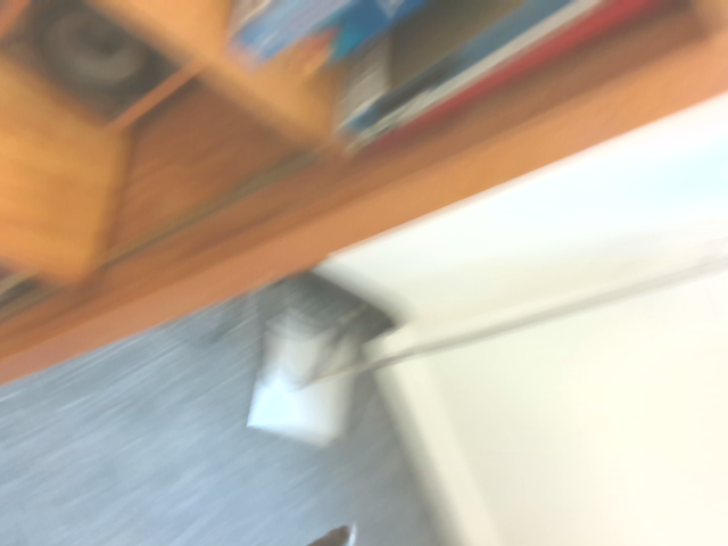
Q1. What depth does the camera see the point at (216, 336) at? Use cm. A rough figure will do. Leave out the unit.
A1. 129

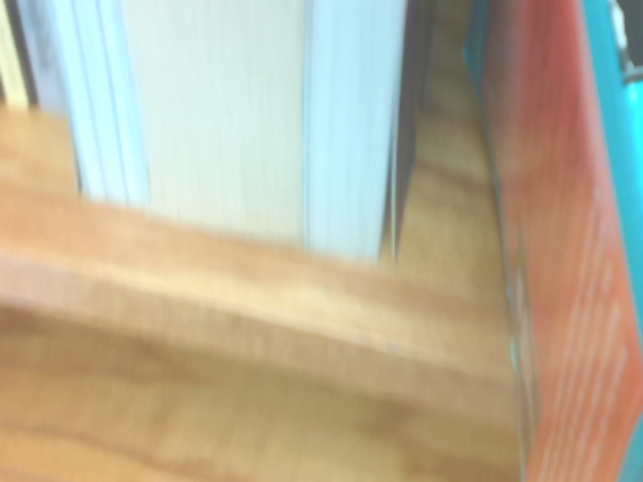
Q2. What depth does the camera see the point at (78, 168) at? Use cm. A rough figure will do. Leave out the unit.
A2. 23

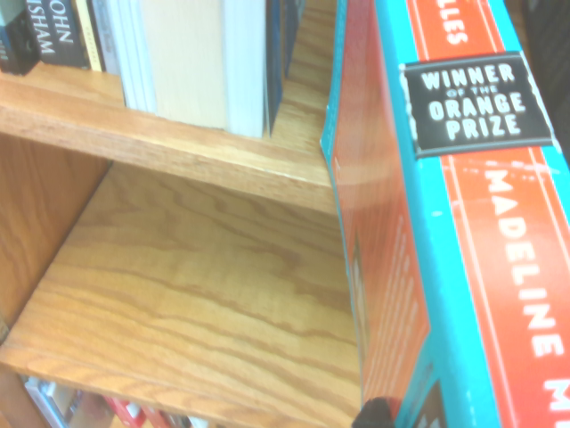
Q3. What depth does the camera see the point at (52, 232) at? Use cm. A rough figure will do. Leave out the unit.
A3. 62

